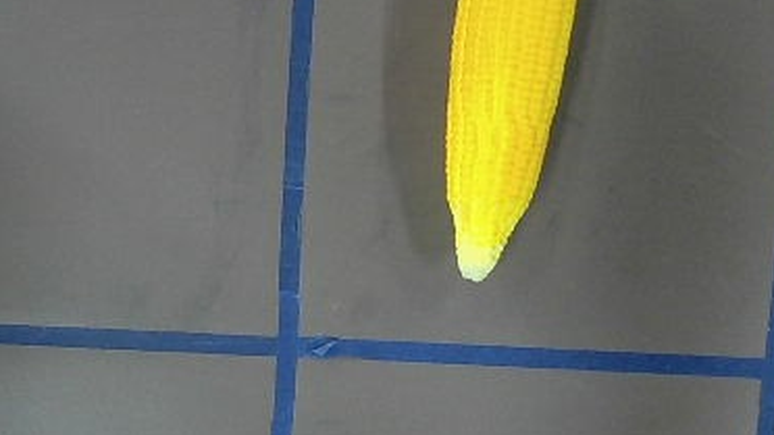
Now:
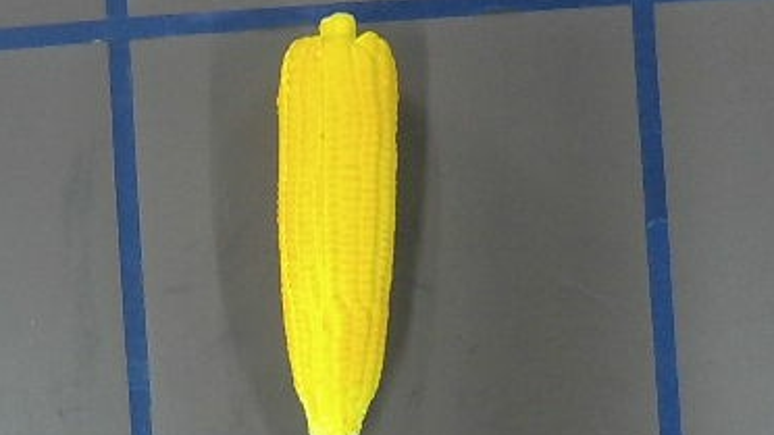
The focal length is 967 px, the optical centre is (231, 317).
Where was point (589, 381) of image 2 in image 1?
[716, 229]
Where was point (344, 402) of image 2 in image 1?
[498, 215]
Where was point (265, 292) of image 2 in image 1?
[424, 109]
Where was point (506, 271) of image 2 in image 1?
[654, 115]
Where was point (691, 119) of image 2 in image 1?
out of view
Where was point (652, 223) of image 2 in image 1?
out of view
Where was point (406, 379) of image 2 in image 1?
[546, 208]
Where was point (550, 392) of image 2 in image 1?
[677, 234]
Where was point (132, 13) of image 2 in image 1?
out of view
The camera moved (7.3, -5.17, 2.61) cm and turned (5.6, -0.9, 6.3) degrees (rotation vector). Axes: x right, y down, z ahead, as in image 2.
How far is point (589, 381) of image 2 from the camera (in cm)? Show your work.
Match in image 1: (716, 229)
Lens distortion: small
Without the rotation = (716, 229) rotated by (-5.6, 0.9, -6.3) degrees = (724, 270)
Shift in x = 724 - 589 = 135 px
Pixels from centre = 724 - 231 = 493 px
Depth = (focal length * move right - pixels from centre * move ahead) / shift = (967 * 7.3 - 493 * 2.61) / 135 = (7059.1 - 1286.73) / 135 = 5772.37 / 135 = 42.8 cm
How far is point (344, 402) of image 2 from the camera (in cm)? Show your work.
Match in image 1: (498, 215)
Lens distortion: small
Without the rotation = (498, 215) rotated by (-5.6, 0.9, -6.3) degrees = (505, 280)
Shift in x = 505 - 344 = 161 px
Pixels from centre = 505 - 231 = 274 px
Depth = (focal length * move right - pixels from centre * move ahead) / shift = (967 * 7.3 - 274 * 2.61) / 161 = (7059.1 - 715.14) / 161 = 6343.96 / 161 = 39.4 cm
